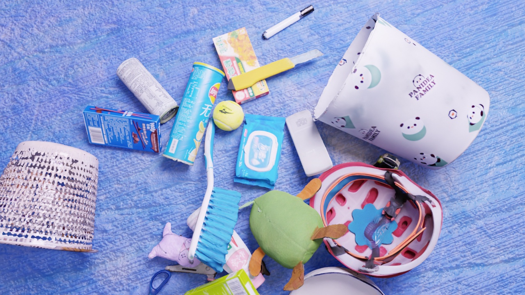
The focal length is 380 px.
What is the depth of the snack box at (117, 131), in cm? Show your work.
Edge pixels: (84, 123), (160, 134)
Actual span ≈ 16.2 cm
Apparent span = √((160 − 84)² + (134 − 123)²) = 77 px
Distance from the camera = focal length × actual span ÷ apparent span = 380 × 16.2 ÷ 77 = 79.9 cm
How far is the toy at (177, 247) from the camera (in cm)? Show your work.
Edge pixels: (161, 240), (200, 262)
Actual span ≈ 9.5 cm
Apparent span = √((200 − 161)² + (262 − 240)²) = 45 px
Distance from the camera = focal length × actual span ÷ apparent span = 380 × 9.5 ÷ 45 = 80.2 cm
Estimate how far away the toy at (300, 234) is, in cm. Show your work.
Edge pixels: (252, 275), (346, 226)
Actual span ≈ 20.2 cm
Apparent span = √((346 − 252)² + (275 − 226)²) = 106 px
Distance from the camera = focal length × actual span ÷ apparent span = 380 × 20.2 ÷ 106 = 72.4 cm
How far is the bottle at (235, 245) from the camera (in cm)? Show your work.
Edge pixels: (195, 209), (259, 286)
Actual span ≈ 20.4 cm
Apparent span = √((259 − 195)² + (286 − 209)²) = 100 px
Distance from the camera = focal length × actual span ÷ apparent span = 380 × 20.4 ÷ 100 = 77.5 cm
